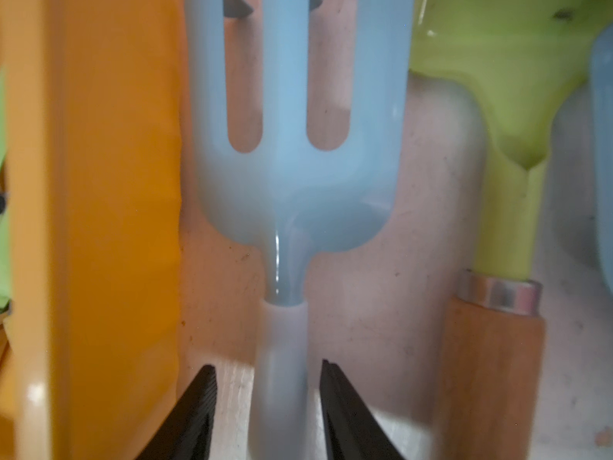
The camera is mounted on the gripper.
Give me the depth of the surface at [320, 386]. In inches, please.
~3.9 in.

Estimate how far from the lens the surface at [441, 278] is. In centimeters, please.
~10.0 cm.

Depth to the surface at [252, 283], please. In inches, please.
~4.3 in.

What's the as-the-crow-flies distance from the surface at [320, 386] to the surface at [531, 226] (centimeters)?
~8.2 cm.

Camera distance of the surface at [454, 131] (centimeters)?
~9.6 cm.

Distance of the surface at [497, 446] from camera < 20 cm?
Yes.

